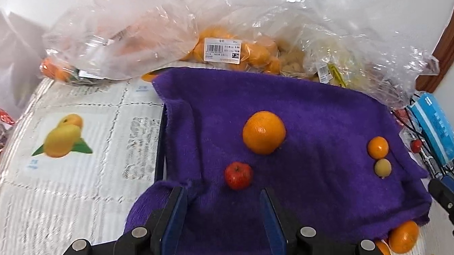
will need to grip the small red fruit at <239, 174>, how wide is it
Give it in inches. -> Approximately 1.0 in
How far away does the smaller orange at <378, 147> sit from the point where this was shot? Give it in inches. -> Approximately 8.7 in
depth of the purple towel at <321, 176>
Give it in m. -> Approximately 0.207 m
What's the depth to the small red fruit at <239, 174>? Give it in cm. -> Approximately 17.3 cm
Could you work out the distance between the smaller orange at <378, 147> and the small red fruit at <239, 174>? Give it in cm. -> Approximately 19.9 cm
